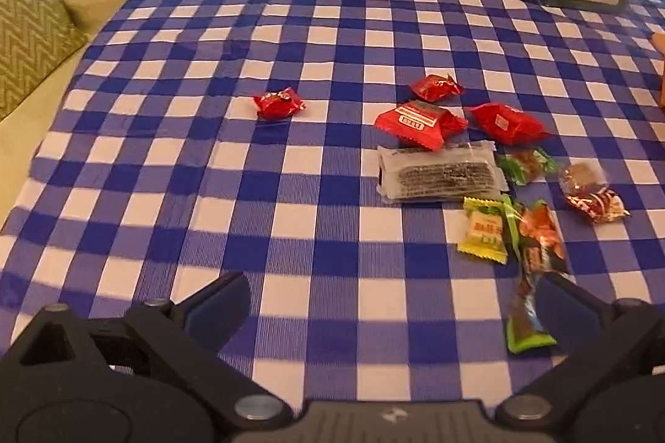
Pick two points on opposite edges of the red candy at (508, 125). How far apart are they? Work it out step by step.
Real size ≈ 6.1 cm
Edges: (469, 110), (541, 138)
Size in pixels = √((541 - 469)² + (138 - 110)²) = 77 px
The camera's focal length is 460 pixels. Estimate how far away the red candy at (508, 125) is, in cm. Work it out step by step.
Depth = focal length × real size / size in pixels = 460 × 6.1 / 77 = 36.4 cm
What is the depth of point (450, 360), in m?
0.236
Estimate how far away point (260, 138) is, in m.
0.341
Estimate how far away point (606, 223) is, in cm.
31.3
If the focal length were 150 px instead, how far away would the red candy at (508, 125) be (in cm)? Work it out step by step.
Depth = focal length × real size / size in pixels = 150 × 6.1 / 77 = 11.9 cm
